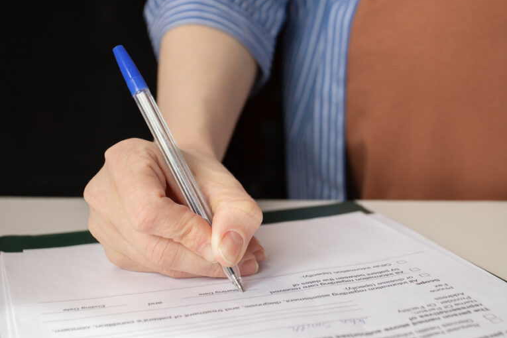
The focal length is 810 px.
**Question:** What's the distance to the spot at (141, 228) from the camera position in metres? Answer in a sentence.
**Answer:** It's roughly 0.395m from the lens.

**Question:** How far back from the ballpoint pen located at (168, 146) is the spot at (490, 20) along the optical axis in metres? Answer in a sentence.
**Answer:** It's 0.190m farther away.

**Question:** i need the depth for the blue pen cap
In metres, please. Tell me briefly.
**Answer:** Depth: 0.420m.

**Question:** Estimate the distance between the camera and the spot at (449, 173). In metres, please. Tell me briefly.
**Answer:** 0.628m.

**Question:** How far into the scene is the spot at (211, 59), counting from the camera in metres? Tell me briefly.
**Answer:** Looks like 0.585m.

